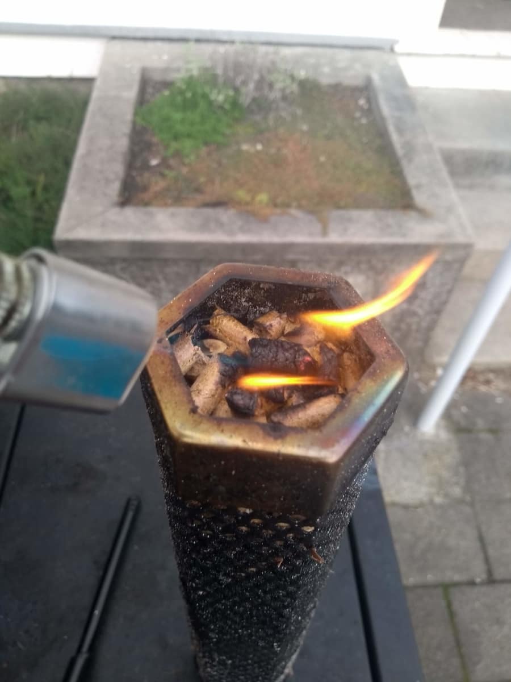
which one closer to camera, the concrete planter or the green plant at pixel x=191, y=113?
The concrete planter.
Calculate the distance from the green plant at pixel x=191, y=113 to the concrete planter at pixel x=276, y=238. (Unit: metres)
About 0.39 m.
